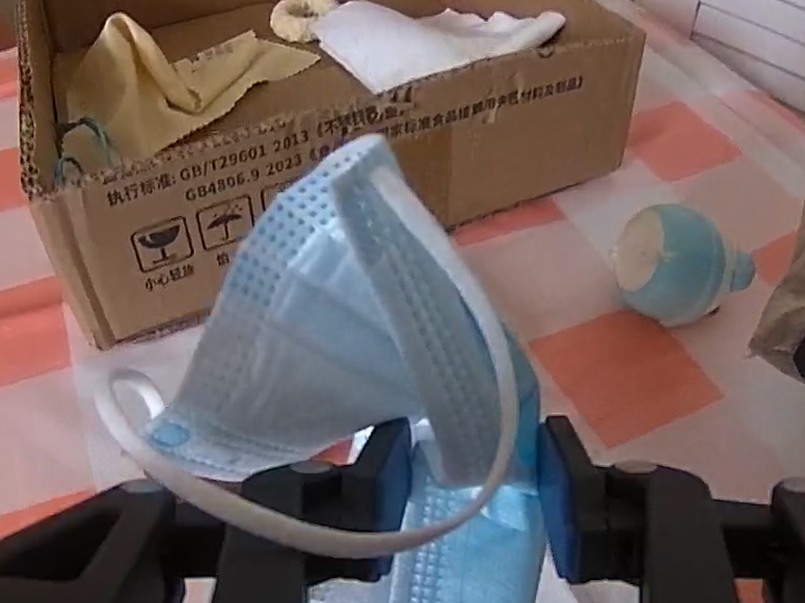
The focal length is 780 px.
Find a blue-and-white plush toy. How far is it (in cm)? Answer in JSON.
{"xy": [678, 269], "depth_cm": 27.7}
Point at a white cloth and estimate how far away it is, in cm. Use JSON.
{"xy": [424, 35], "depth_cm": 39.0}
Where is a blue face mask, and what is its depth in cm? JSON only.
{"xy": [341, 341], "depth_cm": 12.8}
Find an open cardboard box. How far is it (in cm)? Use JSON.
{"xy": [365, 189], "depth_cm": 11.7}
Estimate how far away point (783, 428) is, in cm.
26.5
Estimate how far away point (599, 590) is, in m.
0.217
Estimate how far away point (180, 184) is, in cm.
24.3
